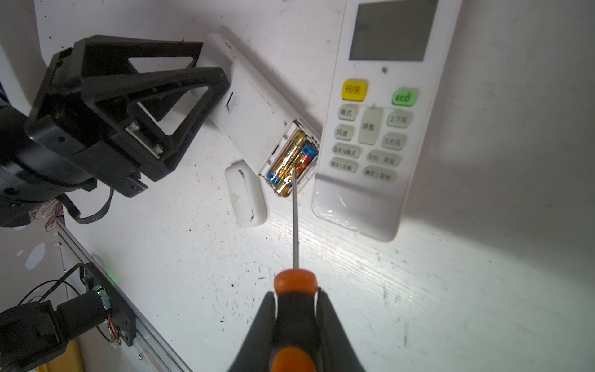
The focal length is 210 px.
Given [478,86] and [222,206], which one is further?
[222,206]

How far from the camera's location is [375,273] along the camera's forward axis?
0.459 feet

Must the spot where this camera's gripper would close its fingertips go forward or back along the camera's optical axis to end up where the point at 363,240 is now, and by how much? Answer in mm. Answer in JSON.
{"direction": "forward", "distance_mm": 46}

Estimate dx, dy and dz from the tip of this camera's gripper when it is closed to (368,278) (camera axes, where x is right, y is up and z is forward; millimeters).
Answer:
(50, -11, 48)

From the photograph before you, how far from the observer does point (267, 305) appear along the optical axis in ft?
0.24

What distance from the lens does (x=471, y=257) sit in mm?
112

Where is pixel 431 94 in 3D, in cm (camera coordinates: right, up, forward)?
(6.2, 3.8, 9.7)

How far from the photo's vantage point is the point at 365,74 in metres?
0.11

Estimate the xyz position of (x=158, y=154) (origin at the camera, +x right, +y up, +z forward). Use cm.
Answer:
(-9.5, 1.8, 14.4)

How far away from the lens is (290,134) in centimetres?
14.0

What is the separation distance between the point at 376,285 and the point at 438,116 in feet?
0.34

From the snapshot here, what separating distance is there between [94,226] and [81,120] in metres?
0.42

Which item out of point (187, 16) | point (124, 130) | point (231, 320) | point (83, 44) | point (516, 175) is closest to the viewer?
point (516, 175)

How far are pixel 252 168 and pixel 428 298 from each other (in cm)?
14.1

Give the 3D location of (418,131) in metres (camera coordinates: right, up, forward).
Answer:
(0.059, 0.023, 0.101)

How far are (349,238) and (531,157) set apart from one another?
3.87 inches

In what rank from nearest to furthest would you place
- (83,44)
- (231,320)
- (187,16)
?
(83,44), (187,16), (231,320)

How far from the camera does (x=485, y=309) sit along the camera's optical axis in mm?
112

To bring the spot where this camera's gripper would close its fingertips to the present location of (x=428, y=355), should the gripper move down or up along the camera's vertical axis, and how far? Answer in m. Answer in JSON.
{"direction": "down", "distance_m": 0.051}

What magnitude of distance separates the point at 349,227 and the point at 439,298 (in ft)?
0.21

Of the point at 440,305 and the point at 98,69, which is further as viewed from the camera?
the point at 98,69

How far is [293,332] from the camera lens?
0.227ft

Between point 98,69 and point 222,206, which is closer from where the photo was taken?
point 98,69

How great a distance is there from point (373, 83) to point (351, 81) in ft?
0.04

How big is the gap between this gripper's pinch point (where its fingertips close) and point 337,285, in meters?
0.07

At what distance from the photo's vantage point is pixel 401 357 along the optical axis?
13.9cm

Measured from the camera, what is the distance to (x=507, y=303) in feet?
0.35
